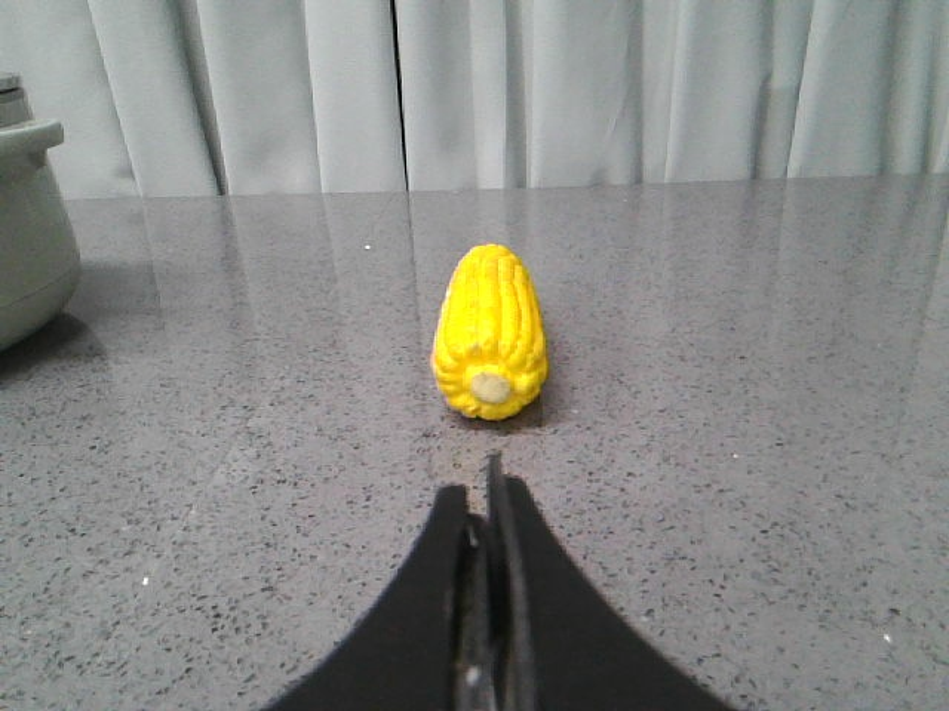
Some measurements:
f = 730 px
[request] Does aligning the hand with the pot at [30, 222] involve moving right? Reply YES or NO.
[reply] NO
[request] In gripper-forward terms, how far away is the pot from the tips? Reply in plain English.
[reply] To be level with the pot, the gripper must still advance 28.7 centimetres.
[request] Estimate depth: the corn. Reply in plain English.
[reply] In this image, the depth of the corn is roughly 30.7 centimetres.
